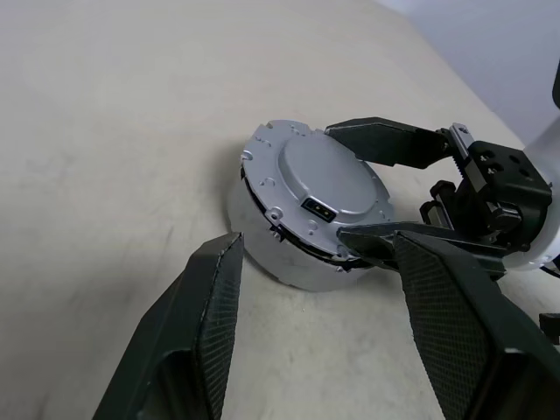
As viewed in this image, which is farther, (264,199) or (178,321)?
(264,199)

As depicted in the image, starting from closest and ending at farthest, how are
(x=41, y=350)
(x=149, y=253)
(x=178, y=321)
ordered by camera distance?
(x=178, y=321) → (x=41, y=350) → (x=149, y=253)

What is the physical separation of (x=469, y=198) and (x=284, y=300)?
0.334ft

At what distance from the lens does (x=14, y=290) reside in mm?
115

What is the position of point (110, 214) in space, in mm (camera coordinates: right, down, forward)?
(-72, 1, 147)

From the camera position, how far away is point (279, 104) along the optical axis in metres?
0.265

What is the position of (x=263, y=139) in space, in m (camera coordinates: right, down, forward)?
(-0.008, -0.036, 0.171)

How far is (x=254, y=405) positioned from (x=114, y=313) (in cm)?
6.1

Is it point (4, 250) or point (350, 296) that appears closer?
point (4, 250)

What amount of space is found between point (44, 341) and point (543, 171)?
213 mm

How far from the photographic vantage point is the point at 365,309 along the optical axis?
183mm

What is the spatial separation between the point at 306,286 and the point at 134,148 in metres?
0.110

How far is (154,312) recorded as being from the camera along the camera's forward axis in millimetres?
67

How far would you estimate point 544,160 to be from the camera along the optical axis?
0.162m

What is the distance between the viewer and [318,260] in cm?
14.7

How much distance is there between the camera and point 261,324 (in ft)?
0.480

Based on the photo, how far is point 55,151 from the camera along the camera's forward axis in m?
0.151

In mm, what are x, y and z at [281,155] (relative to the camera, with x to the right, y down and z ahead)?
(1, -26, 162)

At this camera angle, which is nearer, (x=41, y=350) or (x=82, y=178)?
(x=41, y=350)

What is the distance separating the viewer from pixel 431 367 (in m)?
0.079

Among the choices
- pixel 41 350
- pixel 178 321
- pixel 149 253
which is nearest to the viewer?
pixel 178 321

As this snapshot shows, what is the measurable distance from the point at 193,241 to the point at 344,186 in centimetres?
7.5

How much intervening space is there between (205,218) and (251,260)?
0.030 metres
